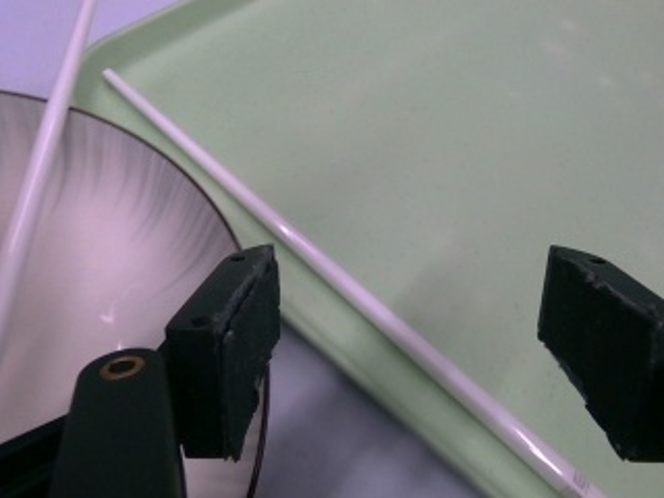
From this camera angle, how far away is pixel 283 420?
13.6 centimetres

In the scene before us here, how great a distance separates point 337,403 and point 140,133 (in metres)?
0.12

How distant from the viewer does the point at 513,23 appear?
234 mm

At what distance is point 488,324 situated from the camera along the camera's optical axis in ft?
0.51

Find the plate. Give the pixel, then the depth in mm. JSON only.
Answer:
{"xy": [88, 281], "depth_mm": 144}

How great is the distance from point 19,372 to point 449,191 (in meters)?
0.15

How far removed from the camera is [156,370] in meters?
0.07

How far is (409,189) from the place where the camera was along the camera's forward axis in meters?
0.18

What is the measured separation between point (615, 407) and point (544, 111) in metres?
0.17

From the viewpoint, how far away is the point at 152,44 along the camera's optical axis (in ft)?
0.63

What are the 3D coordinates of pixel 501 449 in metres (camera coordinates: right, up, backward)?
(0.052, -0.062, -0.134)

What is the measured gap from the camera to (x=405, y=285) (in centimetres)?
15.9

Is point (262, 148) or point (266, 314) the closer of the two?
point (266, 314)

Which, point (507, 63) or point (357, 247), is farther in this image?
point (507, 63)

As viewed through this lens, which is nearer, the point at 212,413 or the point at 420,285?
the point at 212,413

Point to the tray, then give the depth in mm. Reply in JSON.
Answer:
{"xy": [405, 241], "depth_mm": 167}

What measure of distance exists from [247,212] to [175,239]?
1.26 inches

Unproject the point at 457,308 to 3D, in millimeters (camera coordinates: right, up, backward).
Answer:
(45, -21, -156)

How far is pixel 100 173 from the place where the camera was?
0.15m
